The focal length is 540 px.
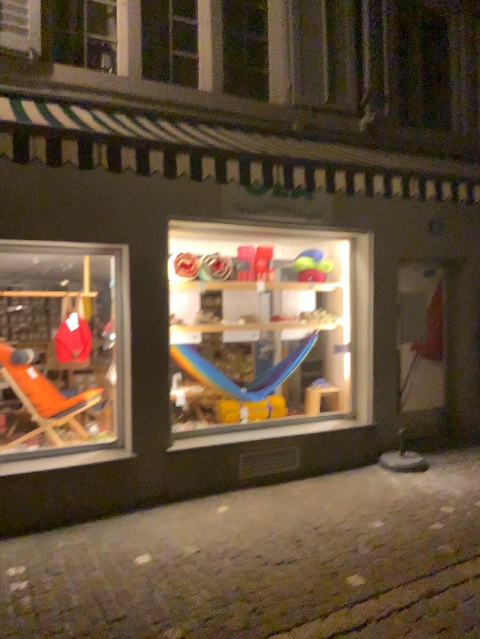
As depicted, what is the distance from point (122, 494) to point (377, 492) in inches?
84.5

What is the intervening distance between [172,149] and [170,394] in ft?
7.10

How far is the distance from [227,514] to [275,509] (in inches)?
15.4

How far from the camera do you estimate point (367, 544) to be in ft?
12.4

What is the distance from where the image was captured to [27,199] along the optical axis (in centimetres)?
415

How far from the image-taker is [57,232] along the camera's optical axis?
14.0 ft

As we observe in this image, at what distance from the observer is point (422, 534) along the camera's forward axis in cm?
388

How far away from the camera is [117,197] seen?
445cm

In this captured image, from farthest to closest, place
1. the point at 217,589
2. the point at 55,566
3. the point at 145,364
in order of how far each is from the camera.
the point at 145,364 → the point at 55,566 → the point at 217,589

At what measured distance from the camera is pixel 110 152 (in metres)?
3.10

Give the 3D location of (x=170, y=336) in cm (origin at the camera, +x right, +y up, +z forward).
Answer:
(-59, -21, 462)

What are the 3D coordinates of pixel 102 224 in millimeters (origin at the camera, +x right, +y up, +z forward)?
(-1123, 724, 4430)

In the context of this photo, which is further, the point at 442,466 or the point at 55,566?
the point at 442,466

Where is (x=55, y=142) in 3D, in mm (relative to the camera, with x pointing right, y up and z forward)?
(-1027, 952, 3004)

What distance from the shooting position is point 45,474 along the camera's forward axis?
13.6 ft

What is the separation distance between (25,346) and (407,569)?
10.9 feet

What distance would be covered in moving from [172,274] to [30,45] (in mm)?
2047

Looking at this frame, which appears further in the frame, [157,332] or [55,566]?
[157,332]

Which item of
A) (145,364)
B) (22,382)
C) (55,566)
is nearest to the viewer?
(55,566)

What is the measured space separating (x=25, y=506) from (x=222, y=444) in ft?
5.50

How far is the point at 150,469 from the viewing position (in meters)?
4.56

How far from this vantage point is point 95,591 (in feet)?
10.6
